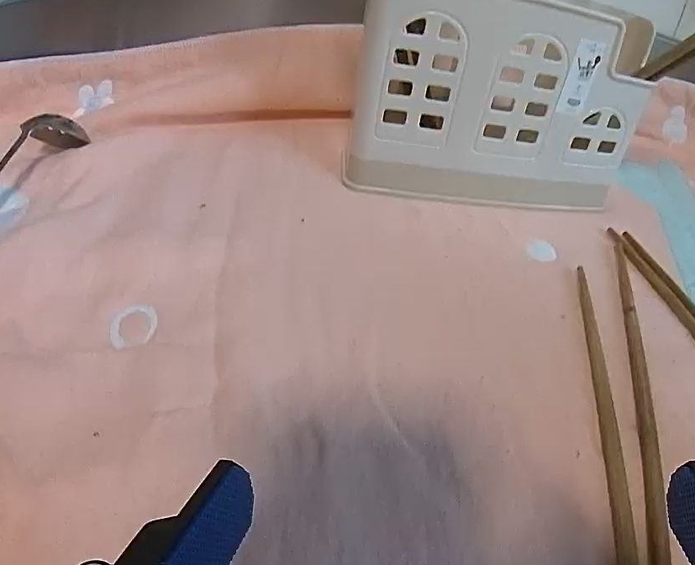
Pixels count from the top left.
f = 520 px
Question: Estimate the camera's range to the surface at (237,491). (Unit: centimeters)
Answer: It's about 10.6 centimeters away.

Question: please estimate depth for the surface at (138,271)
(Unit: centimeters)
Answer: About 25.8 centimeters.

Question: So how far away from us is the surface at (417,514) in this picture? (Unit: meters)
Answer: 0.173 meters from the camera.

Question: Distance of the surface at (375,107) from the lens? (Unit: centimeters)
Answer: The camera is 29.4 centimeters from the surface at (375,107).

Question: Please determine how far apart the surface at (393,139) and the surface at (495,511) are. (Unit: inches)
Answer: About 8.6 inches, straight-line.

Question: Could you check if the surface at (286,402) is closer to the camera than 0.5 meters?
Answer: Yes.

